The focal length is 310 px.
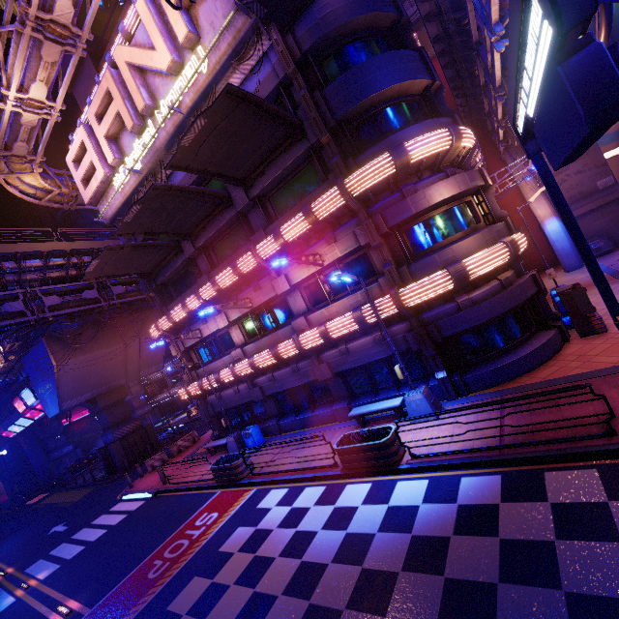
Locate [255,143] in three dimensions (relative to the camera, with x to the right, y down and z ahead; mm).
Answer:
(-2200, -6800, 12688)

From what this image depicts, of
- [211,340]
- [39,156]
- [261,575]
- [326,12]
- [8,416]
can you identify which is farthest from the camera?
[8,416]

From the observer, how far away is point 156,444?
3147 centimetres

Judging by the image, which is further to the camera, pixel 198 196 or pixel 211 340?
pixel 211 340

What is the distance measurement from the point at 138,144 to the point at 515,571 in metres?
22.0

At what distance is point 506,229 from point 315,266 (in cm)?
781

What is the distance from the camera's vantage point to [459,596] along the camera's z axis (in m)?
5.27

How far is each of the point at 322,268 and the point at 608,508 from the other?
1113 cm

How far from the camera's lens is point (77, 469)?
41.3 metres

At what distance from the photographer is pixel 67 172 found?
26.7m

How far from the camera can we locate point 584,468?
21.5ft

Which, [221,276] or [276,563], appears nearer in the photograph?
[276,563]

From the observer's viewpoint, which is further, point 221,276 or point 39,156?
point 39,156

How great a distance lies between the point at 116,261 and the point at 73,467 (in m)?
39.5

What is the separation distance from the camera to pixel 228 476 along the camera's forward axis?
14203 mm

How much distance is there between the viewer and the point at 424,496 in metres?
7.93

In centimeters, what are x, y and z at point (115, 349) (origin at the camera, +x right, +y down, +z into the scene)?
(-1850, 383, 2953)

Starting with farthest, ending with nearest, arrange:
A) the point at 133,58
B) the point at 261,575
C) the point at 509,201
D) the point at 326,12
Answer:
the point at 509,201
the point at 133,58
the point at 326,12
the point at 261,575

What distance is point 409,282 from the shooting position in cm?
1187

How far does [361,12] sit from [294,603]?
60.6 feet

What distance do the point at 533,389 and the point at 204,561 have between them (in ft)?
38.5

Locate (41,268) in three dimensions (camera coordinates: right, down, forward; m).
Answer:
(-20.61, -3.16, 23.77)

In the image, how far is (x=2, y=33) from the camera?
16.2 m
